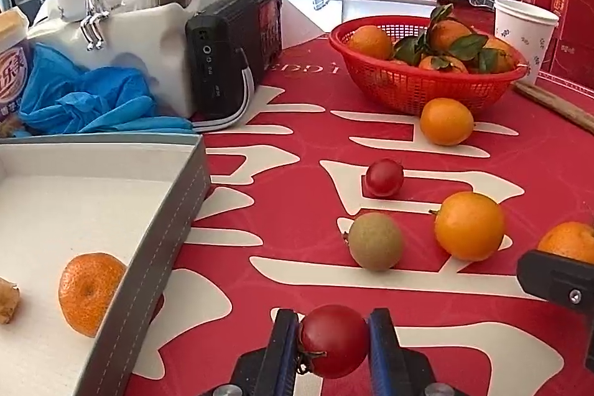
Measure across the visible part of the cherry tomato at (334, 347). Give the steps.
Physical span ≈ 2.2 cm
Edges: (334, 304), (334, 377)
Span in pixels = 377 - 304 = 73 px
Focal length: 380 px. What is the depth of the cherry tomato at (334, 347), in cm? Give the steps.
Depth = focal length * physical span / span in pixels = 380 * 2.2 / 73 = 11.5 cm
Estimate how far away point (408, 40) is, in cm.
27.4
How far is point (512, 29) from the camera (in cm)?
31.1
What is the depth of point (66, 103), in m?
0.220
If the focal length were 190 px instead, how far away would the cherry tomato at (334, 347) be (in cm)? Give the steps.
Depth = focal length * physical span / span in pixels = 190 * 2.2 / 73 = 5.7 cm
